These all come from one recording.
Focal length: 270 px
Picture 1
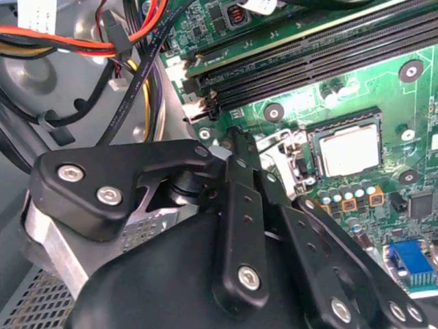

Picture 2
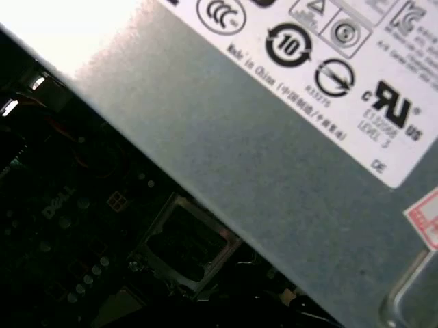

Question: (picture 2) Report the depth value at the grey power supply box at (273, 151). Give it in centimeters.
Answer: 3.9

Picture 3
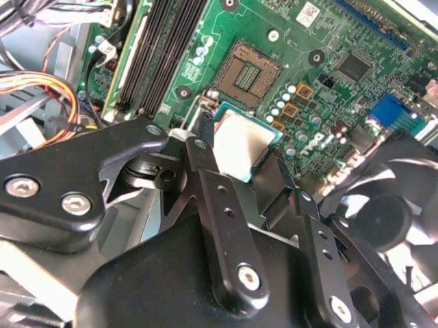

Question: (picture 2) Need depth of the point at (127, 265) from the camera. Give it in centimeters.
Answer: 17.3

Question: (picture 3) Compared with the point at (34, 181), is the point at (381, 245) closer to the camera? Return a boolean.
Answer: false

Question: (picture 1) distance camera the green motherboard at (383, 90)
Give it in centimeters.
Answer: 15.1

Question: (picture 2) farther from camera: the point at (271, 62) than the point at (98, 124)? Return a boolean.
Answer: false

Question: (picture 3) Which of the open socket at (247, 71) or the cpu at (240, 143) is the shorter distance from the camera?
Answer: cpu

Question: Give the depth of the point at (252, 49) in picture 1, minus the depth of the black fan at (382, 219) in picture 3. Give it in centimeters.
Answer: -4.9

